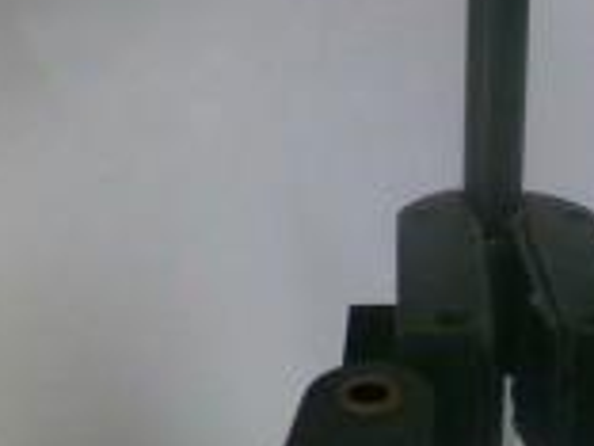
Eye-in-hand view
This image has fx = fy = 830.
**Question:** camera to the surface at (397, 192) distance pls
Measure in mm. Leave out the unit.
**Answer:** 252

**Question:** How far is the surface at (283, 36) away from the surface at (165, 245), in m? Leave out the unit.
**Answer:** 0.103

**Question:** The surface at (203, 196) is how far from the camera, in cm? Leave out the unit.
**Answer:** 27.6

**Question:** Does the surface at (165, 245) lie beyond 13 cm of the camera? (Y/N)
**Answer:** Y

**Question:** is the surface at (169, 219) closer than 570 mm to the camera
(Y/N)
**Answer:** Y

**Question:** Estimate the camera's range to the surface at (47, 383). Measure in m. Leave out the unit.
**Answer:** 0.244

